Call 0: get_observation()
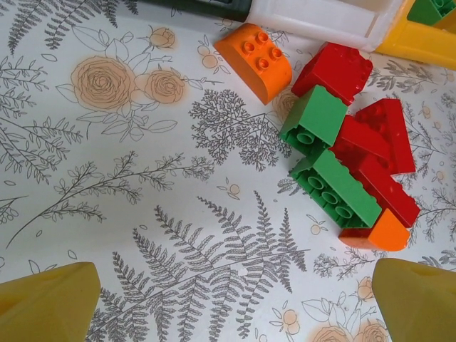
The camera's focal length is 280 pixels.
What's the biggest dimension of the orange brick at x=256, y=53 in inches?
2 inches.
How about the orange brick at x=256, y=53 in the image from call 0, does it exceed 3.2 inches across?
No.
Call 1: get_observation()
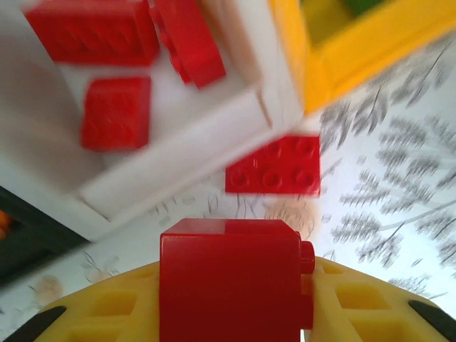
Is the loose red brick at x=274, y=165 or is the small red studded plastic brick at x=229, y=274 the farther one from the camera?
The loose red brick.
